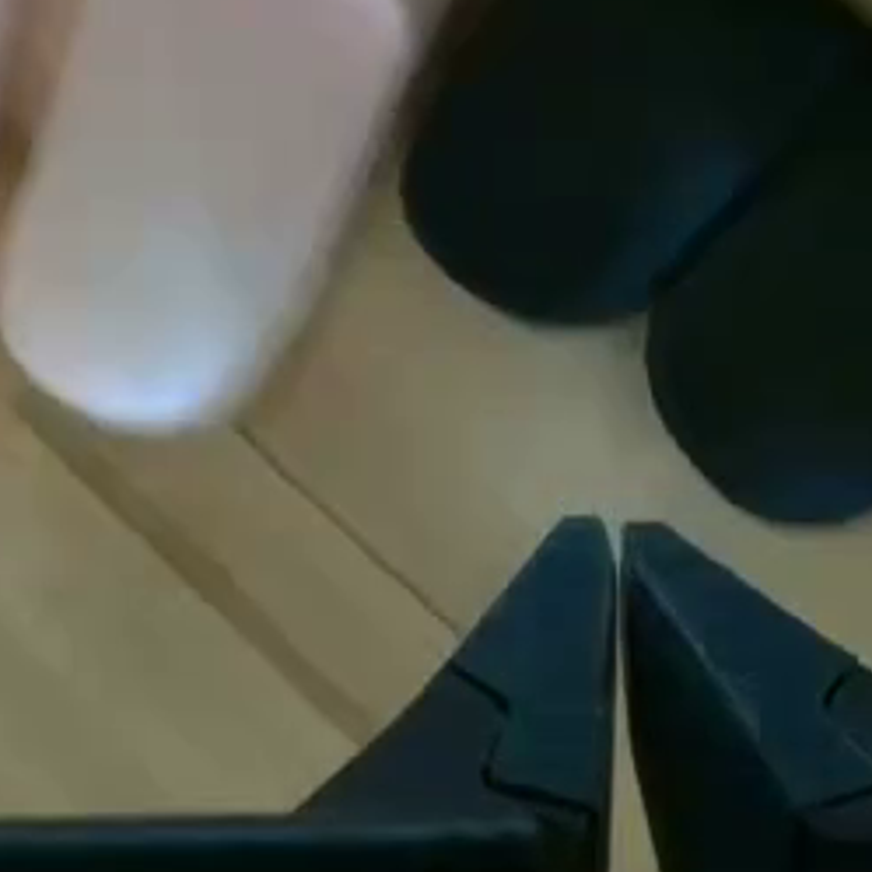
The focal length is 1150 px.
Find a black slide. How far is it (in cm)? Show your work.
Position in the image: (656, 50)
Opposite edges: (497, 0), (727, 214)
Span in pixels = sqrt((727 - 497)^2 + (214 - 0)^2) = 314 px
Physical span ≈ 7.8 cm
Distance from the camera = focal length * physical span / span in pixels = 1150 * 7.8 / 314 = 28.6 cm
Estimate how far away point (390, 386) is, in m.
0.31
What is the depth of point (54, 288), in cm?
30.3
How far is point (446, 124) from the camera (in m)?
0.28
